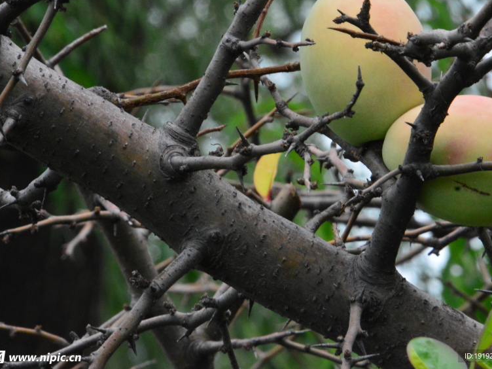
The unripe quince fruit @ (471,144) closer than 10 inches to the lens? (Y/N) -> N
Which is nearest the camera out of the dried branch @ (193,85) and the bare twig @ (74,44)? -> the dried branch
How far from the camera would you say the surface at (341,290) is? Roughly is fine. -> roughly 48 centimeters
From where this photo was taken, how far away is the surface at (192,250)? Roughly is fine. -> roughly 45 centimeters
